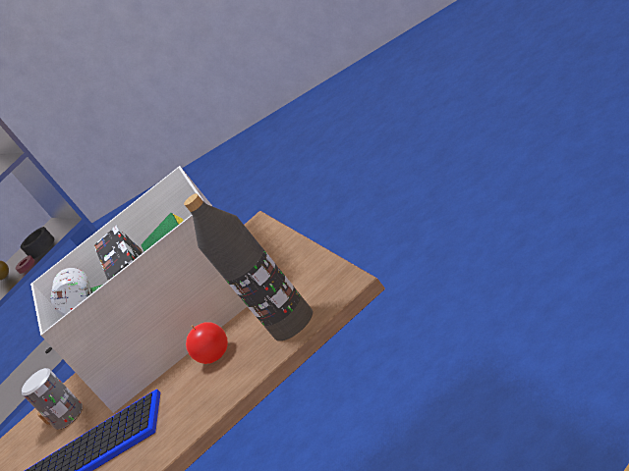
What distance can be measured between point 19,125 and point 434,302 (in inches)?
115.47

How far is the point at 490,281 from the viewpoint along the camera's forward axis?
3.75 meters

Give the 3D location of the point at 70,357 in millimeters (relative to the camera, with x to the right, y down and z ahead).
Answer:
(-469, 235, 2556)

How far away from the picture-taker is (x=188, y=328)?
2.60m

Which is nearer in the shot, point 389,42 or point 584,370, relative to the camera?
point 584,370

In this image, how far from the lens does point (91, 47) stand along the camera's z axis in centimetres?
590.4

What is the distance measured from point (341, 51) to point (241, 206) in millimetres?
945

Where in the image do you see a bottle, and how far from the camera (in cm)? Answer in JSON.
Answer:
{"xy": [249, 270], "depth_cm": 234.2}

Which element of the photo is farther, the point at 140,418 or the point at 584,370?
the point at 584,370

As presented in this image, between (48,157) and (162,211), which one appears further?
(48,157)

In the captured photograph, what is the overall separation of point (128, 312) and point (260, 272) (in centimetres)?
34.6

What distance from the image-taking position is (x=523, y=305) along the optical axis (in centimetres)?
354.9

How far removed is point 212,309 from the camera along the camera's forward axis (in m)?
2.60

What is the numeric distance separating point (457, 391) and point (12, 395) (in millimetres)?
1668

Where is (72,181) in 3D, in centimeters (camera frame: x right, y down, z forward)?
(-113.8, -25.6, 625.6)

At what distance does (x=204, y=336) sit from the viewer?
97.49 inches

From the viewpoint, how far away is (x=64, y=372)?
16.825 feet

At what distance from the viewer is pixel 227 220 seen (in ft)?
7.63
